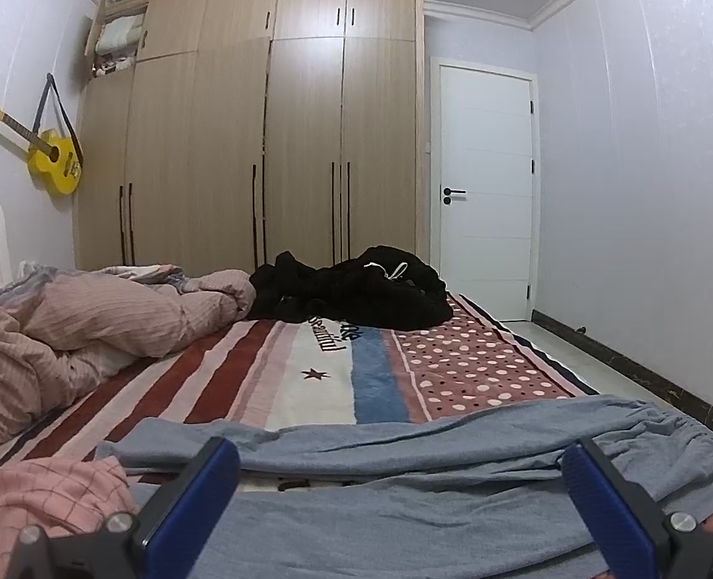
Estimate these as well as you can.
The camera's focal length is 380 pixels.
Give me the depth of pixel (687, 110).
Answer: 114 centimeters
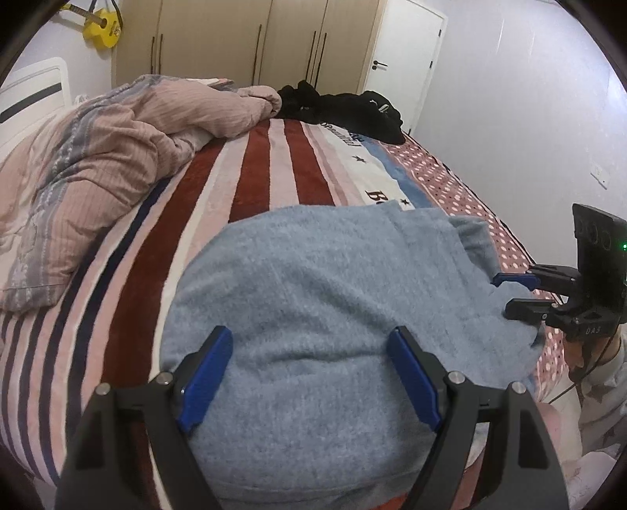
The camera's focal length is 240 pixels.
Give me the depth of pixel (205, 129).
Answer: 58 centimeters
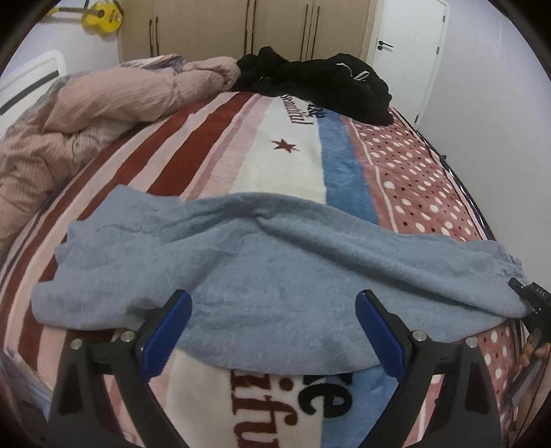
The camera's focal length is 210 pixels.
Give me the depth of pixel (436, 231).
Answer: 27 centimeters
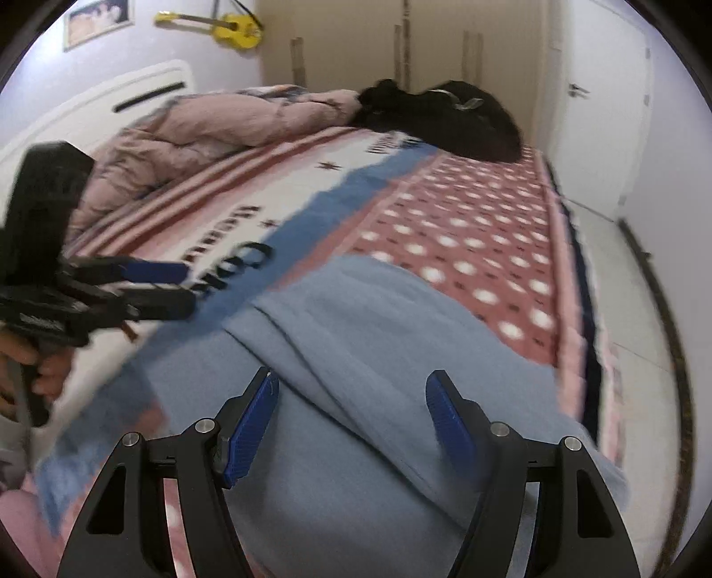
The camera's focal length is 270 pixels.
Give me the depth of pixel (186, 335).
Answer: 23 centimeters
